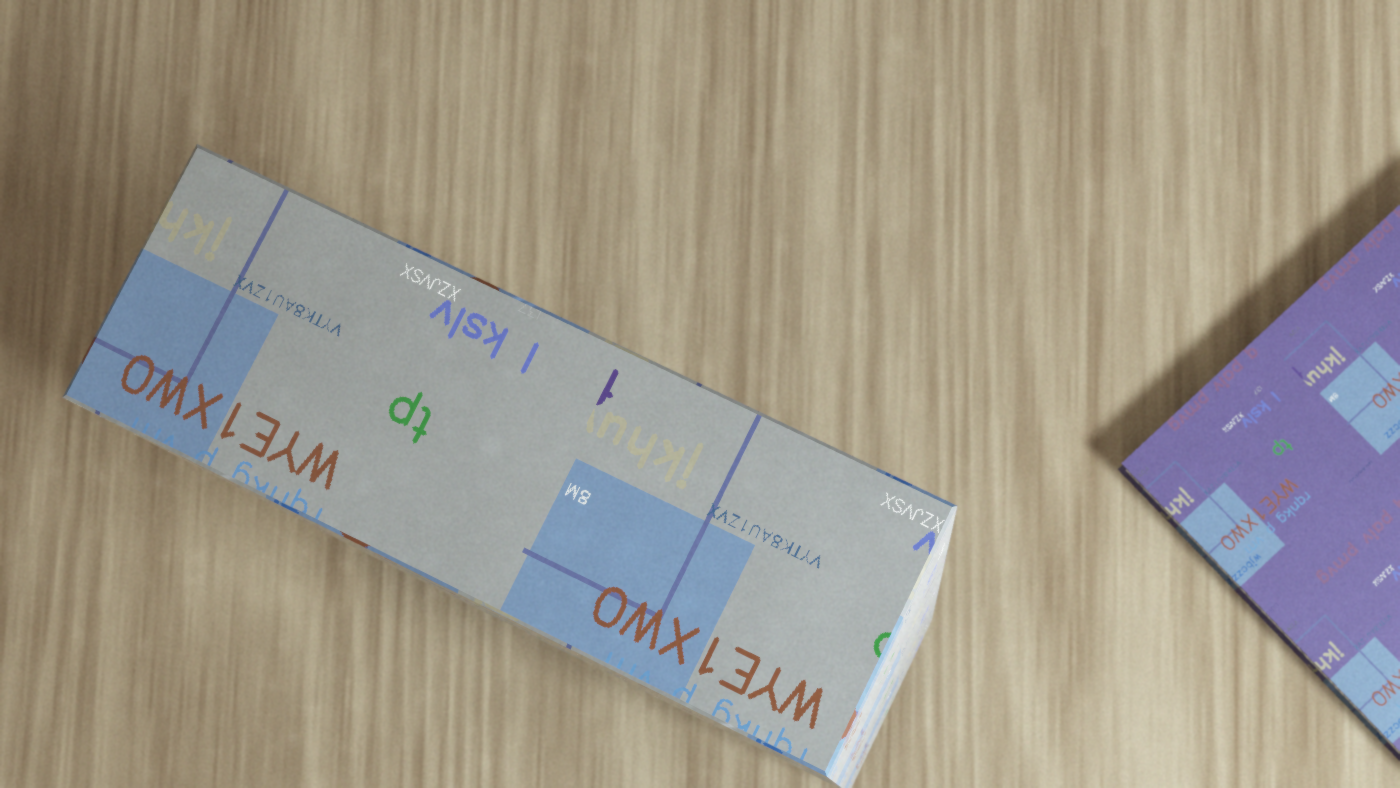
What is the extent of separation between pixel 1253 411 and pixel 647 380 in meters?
0.334

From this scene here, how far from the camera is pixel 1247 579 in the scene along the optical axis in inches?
31.33

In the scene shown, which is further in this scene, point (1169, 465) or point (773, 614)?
point (1169, 465)

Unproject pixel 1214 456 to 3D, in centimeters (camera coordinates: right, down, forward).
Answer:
(16.4, 2.0, 80.3)

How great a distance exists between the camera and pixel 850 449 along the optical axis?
0.826 m

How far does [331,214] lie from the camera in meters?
0.539

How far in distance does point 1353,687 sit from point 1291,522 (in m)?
0.055

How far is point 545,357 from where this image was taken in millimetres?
530

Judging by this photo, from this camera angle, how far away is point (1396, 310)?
80.7 cm

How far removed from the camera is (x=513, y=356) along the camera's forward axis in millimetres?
531

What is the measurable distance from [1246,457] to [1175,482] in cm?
2.4

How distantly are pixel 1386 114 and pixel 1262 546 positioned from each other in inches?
6.00

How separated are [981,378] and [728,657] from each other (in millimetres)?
327

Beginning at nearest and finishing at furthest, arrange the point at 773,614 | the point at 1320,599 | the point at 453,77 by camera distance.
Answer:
the point at 773,614, the point at 1320,599, the point at 453,77

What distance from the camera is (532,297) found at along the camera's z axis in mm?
843

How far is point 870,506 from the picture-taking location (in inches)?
20.48

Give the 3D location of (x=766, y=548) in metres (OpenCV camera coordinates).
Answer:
(0.014, 0.032, 0.520)

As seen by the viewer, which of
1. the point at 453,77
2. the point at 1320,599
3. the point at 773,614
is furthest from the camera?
the point at 453,77

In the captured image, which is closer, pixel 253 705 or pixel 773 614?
pixel 773 614

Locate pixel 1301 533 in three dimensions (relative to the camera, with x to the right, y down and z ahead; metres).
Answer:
(0.190, 0.044, 0.797)

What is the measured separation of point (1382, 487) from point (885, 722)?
0.174 metres

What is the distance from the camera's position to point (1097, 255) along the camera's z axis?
831mm
